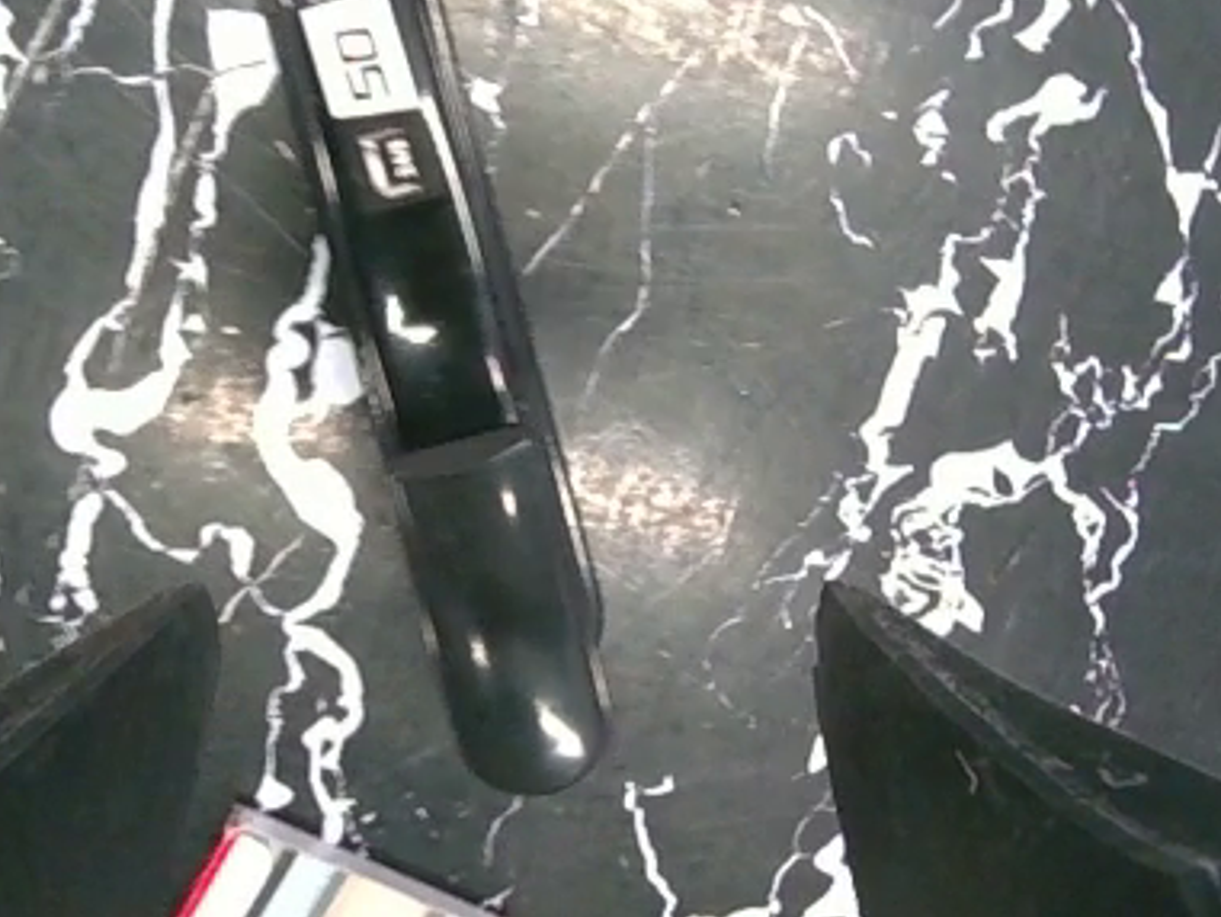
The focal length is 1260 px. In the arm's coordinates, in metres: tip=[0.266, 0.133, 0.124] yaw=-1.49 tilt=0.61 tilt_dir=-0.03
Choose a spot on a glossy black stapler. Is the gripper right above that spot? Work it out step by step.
Glossy black stapler: pixel (363, 36)
Going straight down, the gripper lands at: (488, 479)
Offset right in the picture ~ -0.020 m
Offset up in the picture ~ 0.069 m
Picture right, in the arm's axes = (cos(yaw), sin(yaw)) = (cos(-1.49), sin(-1.49)) = (0.081, -0.997)
Picture up, in the arm's axes = (-sin(yaw), cos(yaw)) = (0.997, 0.081)
Move = offset right * picture right + offset up * picture up = -0.020 * (0.081, -0.997) + 0.069 * (0.997, 0.081) = (0.067, 0.026) m
Goal = tip + move = (0.266, 0.133) + (0.067, 0.026) = (0.333, 0.159) m
Length of the move = sqrt(0.067**2 + 0.026**2) = 0.072 m
Lined up (within 0.02 m)? 0.072 >= 0.02, so no
